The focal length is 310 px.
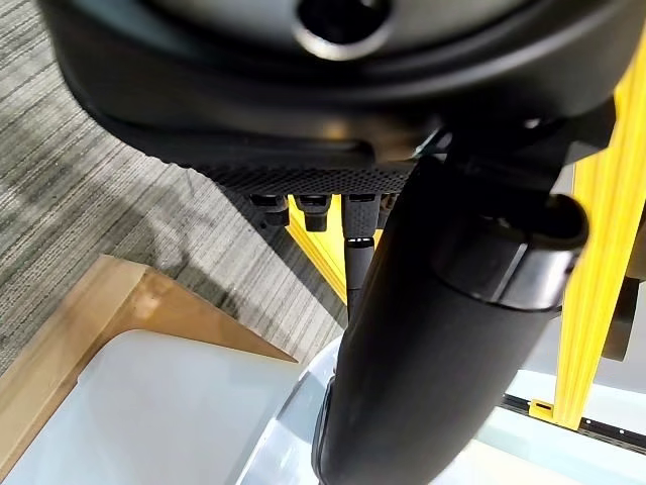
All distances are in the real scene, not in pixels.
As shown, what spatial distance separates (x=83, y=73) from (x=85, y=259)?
566mm

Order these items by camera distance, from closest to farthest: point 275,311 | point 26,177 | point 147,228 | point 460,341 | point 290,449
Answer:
point 460,341
point 290,449
point 26,177
point 147,228
point 275,311

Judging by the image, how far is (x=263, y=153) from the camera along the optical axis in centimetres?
6.1

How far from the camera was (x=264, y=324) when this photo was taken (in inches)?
28.27

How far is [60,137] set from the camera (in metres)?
0.463

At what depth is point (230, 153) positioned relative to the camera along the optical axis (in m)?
0.062

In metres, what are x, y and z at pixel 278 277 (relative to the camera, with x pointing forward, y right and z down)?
(0.737, -0.143, 0.051)

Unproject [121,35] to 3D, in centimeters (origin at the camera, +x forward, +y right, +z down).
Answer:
(4.2, -3.0, -3.0)

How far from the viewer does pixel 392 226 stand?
68mm

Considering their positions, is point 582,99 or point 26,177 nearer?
point 582,99

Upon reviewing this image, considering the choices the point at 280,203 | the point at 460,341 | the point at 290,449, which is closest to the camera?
the point at 460,341

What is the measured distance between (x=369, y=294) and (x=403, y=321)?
1.1 cm

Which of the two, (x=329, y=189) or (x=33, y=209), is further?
(x=33, y=209)

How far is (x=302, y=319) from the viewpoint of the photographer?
0.798 m

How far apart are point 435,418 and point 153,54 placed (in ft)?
0.303

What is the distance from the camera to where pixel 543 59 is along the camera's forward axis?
1.61 inches

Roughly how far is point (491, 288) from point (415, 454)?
0.189 feet

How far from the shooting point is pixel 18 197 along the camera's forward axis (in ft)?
1.424

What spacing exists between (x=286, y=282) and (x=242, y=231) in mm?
166

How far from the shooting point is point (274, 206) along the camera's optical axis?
13.7 centimetres

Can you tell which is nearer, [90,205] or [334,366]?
[334,366]

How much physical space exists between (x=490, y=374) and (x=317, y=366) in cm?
12.8

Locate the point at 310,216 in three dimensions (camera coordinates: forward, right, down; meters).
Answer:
(0.153, -0.014, -0.020)
